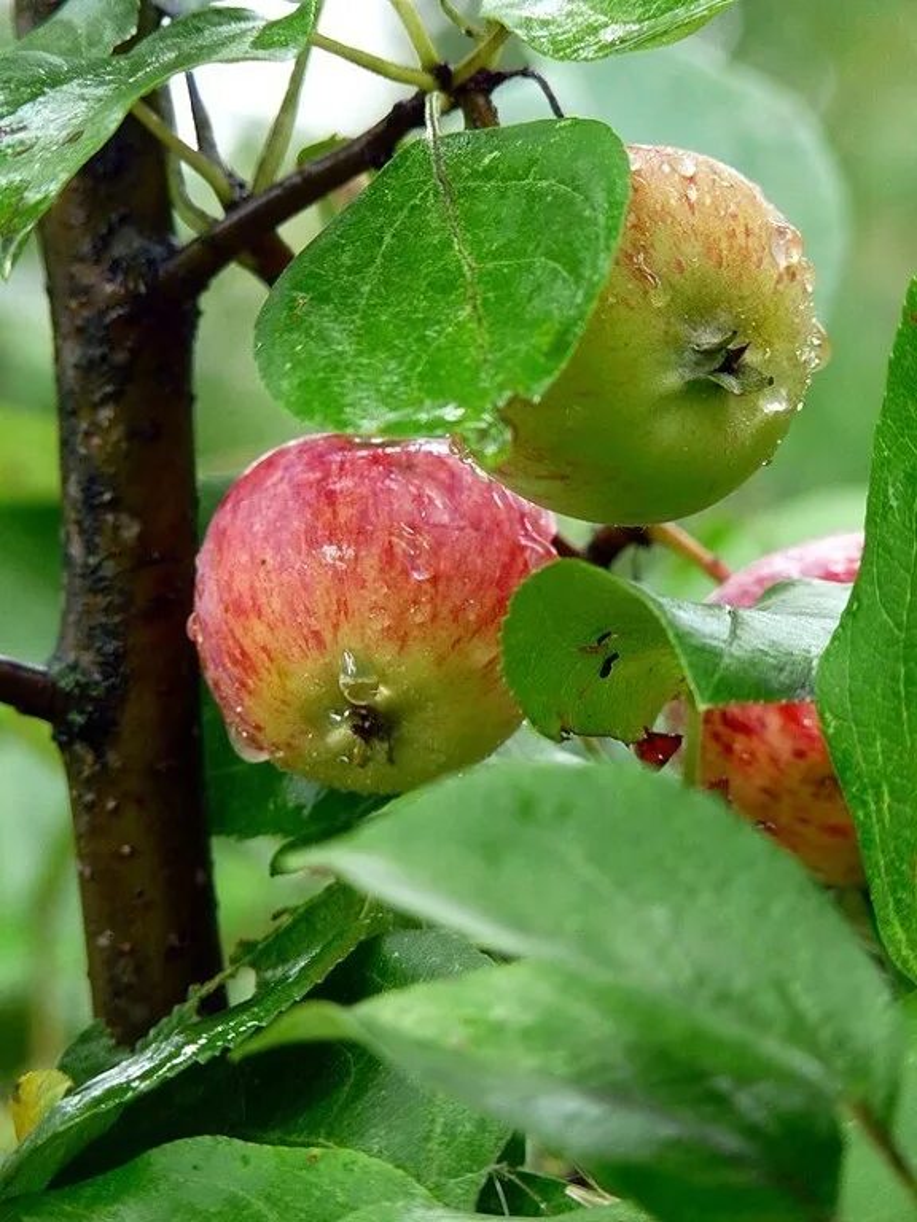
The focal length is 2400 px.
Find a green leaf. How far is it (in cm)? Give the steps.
Pixel: (448, 282)
Endpoints: (285, 406), (623, 151)
Size in the image = √((623 - 285)² + (406 - 151)²) = 423 px
True size ≈ 6.6 cm
Distance from the camera = focal length · true size / size in the image = 2400 · 6.6 / 423 = 37.4 cm
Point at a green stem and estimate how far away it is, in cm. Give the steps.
Pixel: (280, 128)
Endpoints: (257, 193), (309, 43)
Size in the image = √((309 - 257)² + (193 - 43)²) = 159 px
True size ≈ 3.0 cm
Distance from the camera = focal length · true size / size in the image = 2400 · 3.0 / 159 = 45.3 cm
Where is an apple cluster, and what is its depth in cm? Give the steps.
Pixel: (451, 541)
Endpoints: (241, 751), (814, 312)
Size in the image = √((814 - 241)² + (751 - 312)²) = 722 px
True size ≈ 12.7 cm
Distance from the camera = focal length · true size / size in the image = 2400 · 12.7 / 722 = 42.2 cm
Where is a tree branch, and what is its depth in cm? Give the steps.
Pixel: (285, 204)
Endpoints: (161, 290), (425, 96)
Size in the image = √((425 - 161)² + (290 - 96)²) = 328 px
True size ≈ 5.8 cm
Distance from the camera = focal length · true size / size in the image = 2400 · 5.8 / 328 = 42.4 cm
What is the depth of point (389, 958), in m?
0.411
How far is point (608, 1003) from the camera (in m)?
0.277
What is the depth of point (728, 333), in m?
0.407
